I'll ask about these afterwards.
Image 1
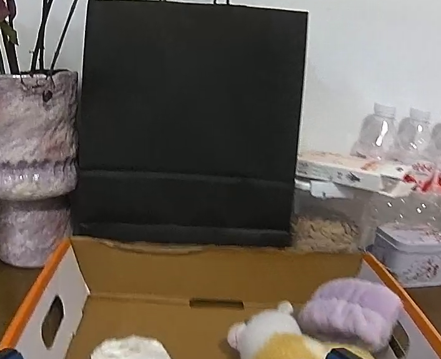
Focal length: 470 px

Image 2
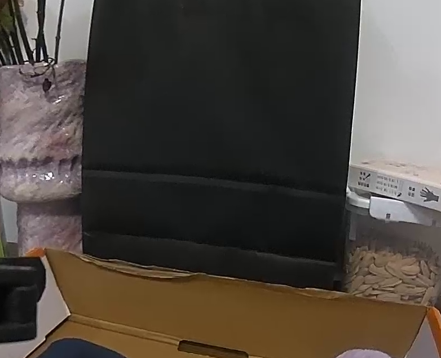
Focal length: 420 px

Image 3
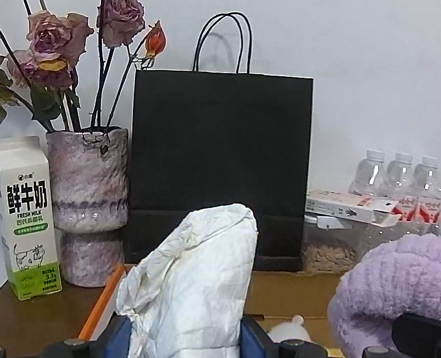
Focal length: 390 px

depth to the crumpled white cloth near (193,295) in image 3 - 13.5 cm.
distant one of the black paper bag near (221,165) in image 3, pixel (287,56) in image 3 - Pixel (287,56) in image 3.
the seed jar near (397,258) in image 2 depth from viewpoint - 36.1 cm.
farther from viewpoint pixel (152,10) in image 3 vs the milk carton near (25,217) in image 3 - Pixel (152,10) in image 3.
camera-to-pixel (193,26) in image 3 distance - 61.2 cm.
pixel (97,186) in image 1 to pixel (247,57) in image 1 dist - 22.7 cm.
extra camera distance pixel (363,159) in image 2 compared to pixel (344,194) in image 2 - 10.4 cm.
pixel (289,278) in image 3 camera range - 48.4 cm.
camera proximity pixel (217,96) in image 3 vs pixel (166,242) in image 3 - Pixel (166,242) in image 3.
